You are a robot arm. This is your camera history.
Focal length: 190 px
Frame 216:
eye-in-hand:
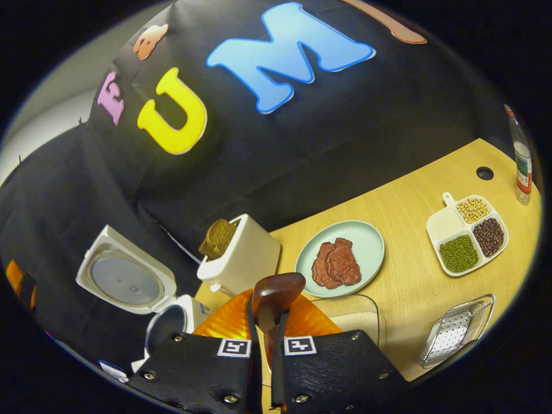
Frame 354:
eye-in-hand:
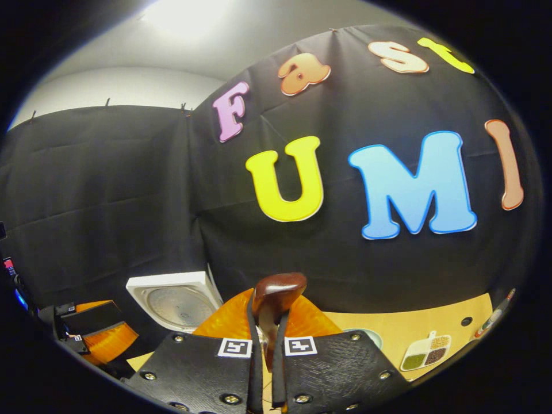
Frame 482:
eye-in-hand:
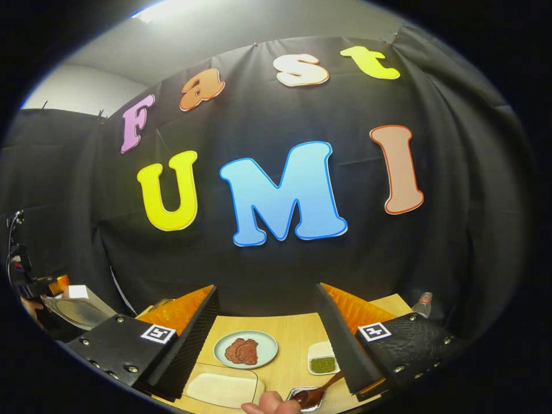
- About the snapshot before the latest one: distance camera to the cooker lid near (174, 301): 344 mm
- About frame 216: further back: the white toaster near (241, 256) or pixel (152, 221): Pixel (152, 221)
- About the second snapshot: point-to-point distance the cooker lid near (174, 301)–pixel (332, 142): 670 mm
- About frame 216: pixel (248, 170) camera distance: 507 mm
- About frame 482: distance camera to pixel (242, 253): 555 mm
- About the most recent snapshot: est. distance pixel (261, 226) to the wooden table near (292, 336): 420 mm
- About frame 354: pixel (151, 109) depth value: 955 mm
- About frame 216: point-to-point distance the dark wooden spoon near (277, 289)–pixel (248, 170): 459 mm
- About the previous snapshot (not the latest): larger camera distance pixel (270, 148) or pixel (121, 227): Pixel (121, 227)
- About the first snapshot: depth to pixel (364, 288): 284 mm
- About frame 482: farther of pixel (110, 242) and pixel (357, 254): Pixel (110, 242)
